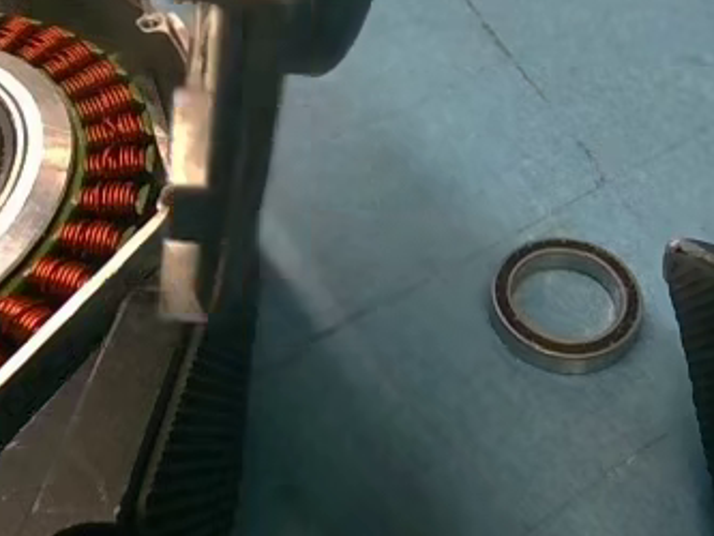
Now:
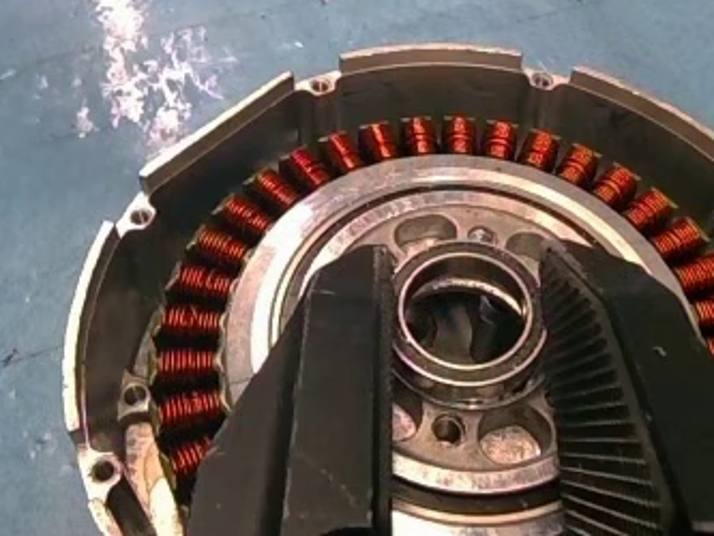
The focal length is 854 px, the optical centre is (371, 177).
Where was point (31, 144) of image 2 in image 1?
out of view
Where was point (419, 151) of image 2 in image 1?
out of view
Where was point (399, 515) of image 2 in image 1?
out of view
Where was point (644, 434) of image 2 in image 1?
on the gripper
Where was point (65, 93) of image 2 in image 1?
out of view
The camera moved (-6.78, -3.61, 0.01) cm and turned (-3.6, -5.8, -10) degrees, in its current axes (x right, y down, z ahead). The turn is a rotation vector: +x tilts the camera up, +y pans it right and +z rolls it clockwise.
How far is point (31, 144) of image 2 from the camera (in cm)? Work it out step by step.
Same point in image 1: out of view, so can't triangulate
Depth ≈ 16.6 cm
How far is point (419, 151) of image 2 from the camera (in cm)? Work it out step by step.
Same point in image 1: out of view, so can't triangulate
Depth ≈ 13.0 cm
